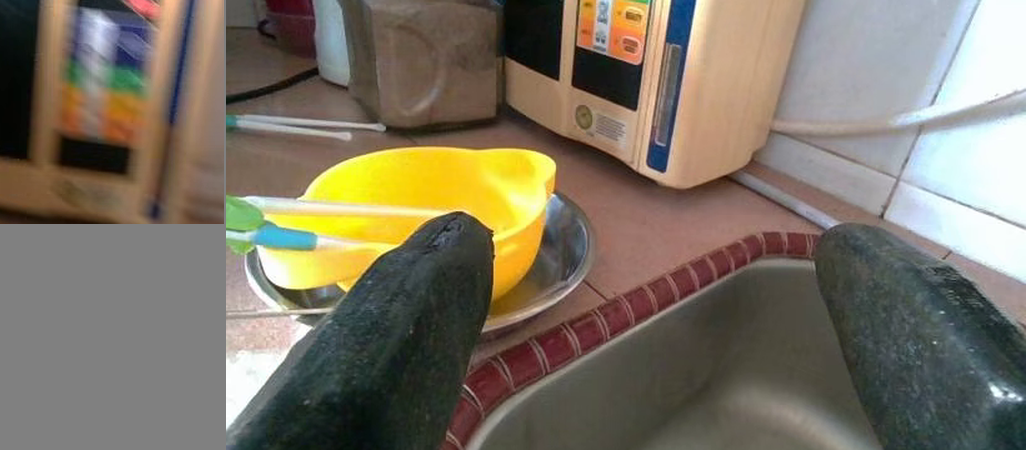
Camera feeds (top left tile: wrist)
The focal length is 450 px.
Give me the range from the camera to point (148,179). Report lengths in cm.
I'd estimate 38 cm.
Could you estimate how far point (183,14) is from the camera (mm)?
356 mm from the camera.
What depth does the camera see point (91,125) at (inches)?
Estimated at 15 in.
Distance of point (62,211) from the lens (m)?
Around 0.39 m.
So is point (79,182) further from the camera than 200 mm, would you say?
yes
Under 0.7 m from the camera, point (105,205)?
yes
